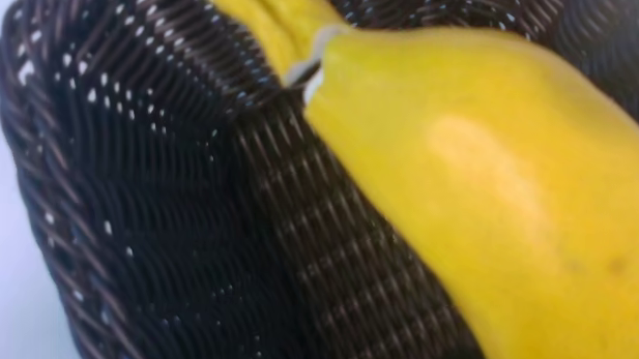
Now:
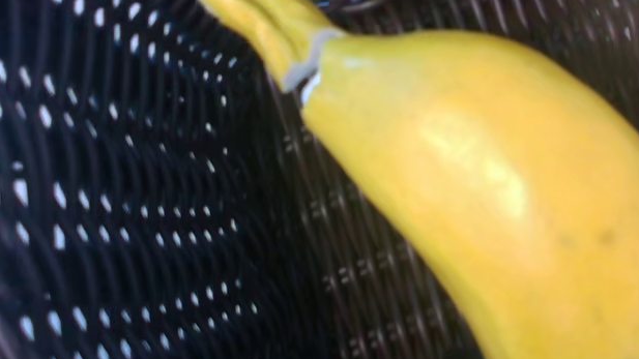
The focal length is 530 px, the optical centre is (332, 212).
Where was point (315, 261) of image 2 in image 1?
[287, 265]
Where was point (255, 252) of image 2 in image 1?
[245, 264]
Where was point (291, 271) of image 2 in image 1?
[272, 274]
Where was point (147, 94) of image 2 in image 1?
[164, 164]
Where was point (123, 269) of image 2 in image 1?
[167, 275]
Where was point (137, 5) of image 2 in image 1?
[152, 106]
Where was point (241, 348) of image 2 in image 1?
[244, 325]
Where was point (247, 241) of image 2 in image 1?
[239, 256]
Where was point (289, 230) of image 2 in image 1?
[268, 246]
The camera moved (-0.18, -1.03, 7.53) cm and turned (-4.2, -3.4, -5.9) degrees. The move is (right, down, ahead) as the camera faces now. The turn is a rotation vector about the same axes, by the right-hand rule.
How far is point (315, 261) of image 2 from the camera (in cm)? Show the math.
Match in image 1: (287, 265)
Lens distortion: small
With the camera's turn undone = (287, 265) rotated by (4.2, 3.4, 5.9) degrees = (315, 223)
Parallax in y = 223 - 261 = -38 px
Pixels from centre = 223 - 212 = 11 px
Depth = (focal length * move down - pixels from centre * move ahead) / parallax = (530 * (-1.03) - 11 * 7.53) / (-38) = (-545.9 - 82.83) / (-38) = -628.73 / (-38) = 16.5 cm
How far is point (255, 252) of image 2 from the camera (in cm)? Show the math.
Match in image 1: (245, 264)
Lens distortion: small
With the camera's turn undone = (245, 264) rotated by (4.2, 3.4, 5.9) degrees = (274, 217)
Parallax in y = 217 - 252 = -35 px
Pixels from centre = 217 - 212 = 5 px
Depth = (focal length * move down - pixels from centre * move ahead) / parallax = (530 * (-1.03) - 5 * 7.53) / (-35) = (-545.9 - 37.65) / (-35) = -583.55 / (-35) = 16.7 cm
